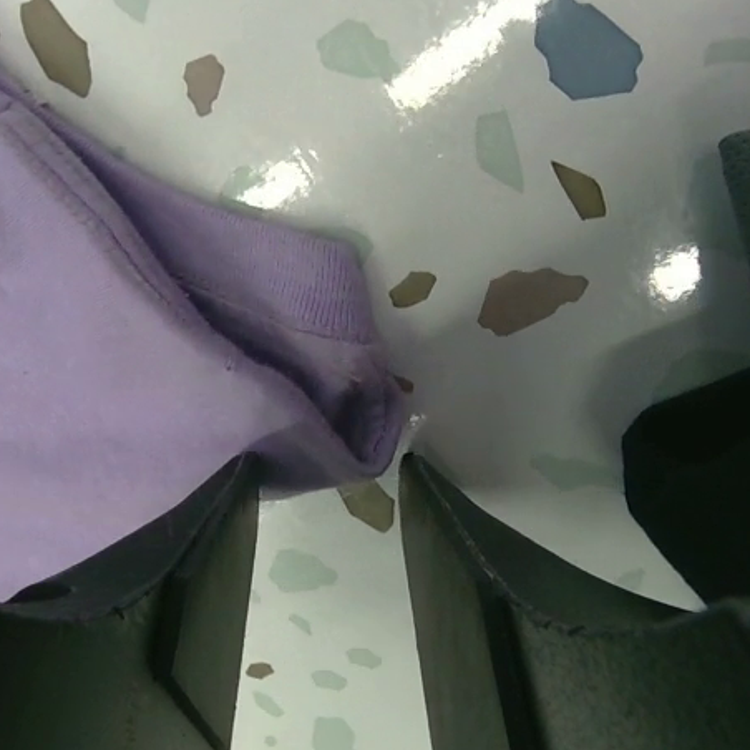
If the end effector travels 2 centimetres straight along where it's pointed, does it stop short of the shirt at (339, 402)? (yes/no)
no
What lateral offset separates the shirt at (339, 402) from the gripper's fingertips?
right: 0.2 centimetres
